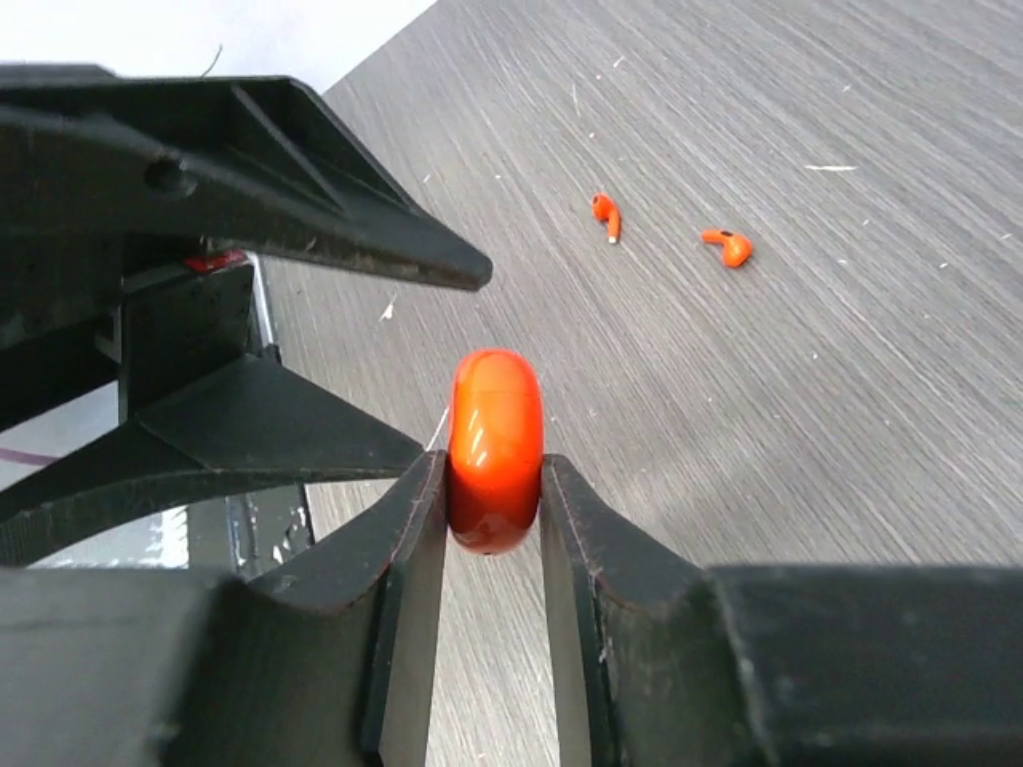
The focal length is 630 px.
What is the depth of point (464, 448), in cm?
13.1
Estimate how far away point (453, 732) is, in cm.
30.8
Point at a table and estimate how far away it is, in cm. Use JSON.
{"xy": [831, 416], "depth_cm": 28.7}
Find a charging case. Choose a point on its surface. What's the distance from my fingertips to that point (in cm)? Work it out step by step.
Where the fingertips would meet: at (493, 466), depth: about 14.9 cm
Charging case: at (496, 419), depth: about 13.1 cm
Ahead = object depth - fingertip depth = 13.1 - 14.9 = -1.8 cm
Right of the fingertips: about 0.1 cm
Down from the fingertips: about -1.2 cm
Distance = sqrt(ahead^2 + right^2 + down^2) = sqrt((-1.8)^2 + 0.1^2 + (-1.2)^2) = 2.2 cm
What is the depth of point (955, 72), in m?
0.33
